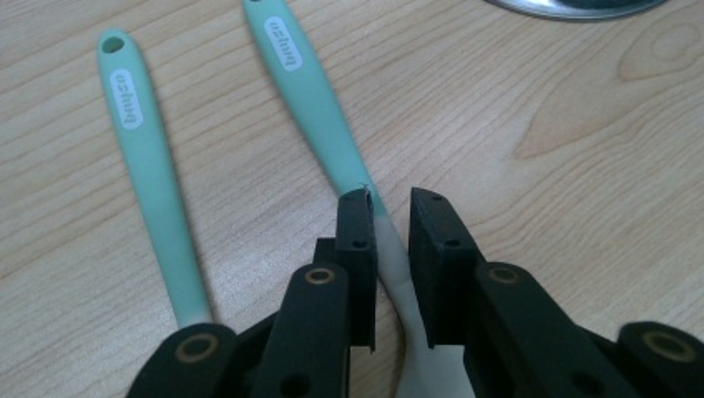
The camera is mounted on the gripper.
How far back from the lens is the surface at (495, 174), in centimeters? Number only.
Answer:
12.4
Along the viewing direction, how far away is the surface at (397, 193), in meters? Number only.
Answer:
0.121
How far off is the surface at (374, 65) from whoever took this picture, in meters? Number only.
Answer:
0.136
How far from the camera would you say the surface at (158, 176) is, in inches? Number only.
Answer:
4.5
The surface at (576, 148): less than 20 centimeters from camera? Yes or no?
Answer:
Yes.
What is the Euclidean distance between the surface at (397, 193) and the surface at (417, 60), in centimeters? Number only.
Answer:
5.4
